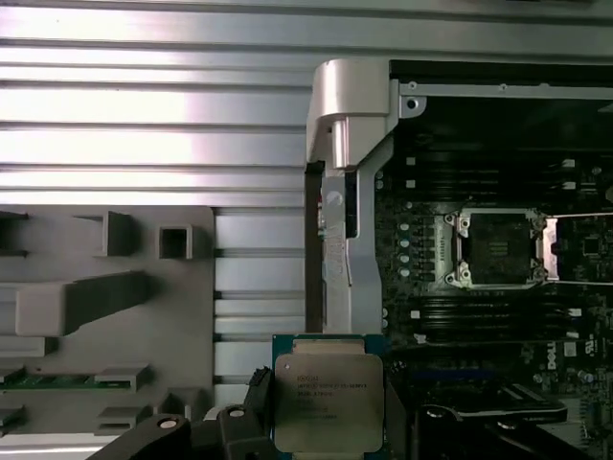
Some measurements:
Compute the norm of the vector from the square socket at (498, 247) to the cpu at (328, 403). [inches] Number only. 10.6
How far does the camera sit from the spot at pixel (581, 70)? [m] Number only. 0.204
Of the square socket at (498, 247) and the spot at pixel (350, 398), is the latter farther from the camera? No.
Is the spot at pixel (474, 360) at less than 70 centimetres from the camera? Yes.
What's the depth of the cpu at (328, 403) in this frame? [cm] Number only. 14.8
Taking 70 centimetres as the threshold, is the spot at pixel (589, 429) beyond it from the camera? No.
